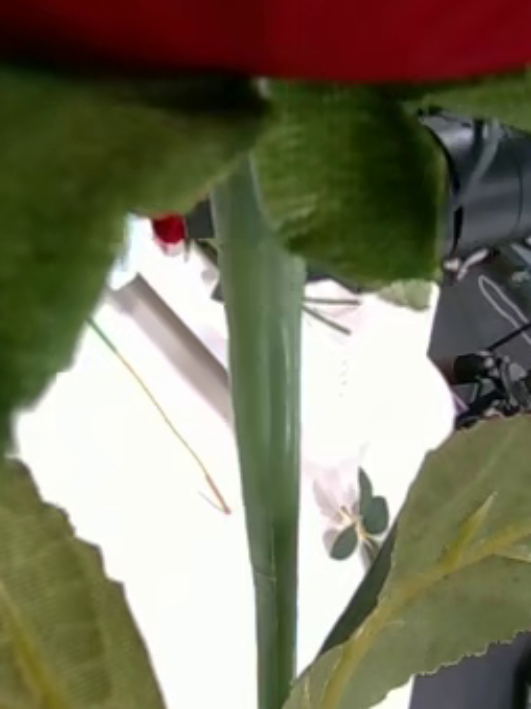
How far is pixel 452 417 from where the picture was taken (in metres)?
1.067

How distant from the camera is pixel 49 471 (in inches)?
20.62

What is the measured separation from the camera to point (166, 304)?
70.9 cm

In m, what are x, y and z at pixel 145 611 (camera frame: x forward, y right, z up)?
(0.520, -0.076, -0.164)

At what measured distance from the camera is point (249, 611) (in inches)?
23.23

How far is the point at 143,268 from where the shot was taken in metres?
0.702

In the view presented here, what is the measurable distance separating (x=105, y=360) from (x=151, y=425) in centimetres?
6.0

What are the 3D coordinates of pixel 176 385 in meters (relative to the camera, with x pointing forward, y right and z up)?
(0.665, -0.071, -0.026)

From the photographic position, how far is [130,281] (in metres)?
0.691

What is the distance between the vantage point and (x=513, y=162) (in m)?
0.448

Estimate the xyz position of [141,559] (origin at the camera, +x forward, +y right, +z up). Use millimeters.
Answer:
(541, -82, -136)

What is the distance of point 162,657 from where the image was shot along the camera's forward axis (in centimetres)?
51.0

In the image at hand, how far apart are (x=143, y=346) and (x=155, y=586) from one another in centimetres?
20.4

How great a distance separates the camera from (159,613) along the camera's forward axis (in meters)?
0.528
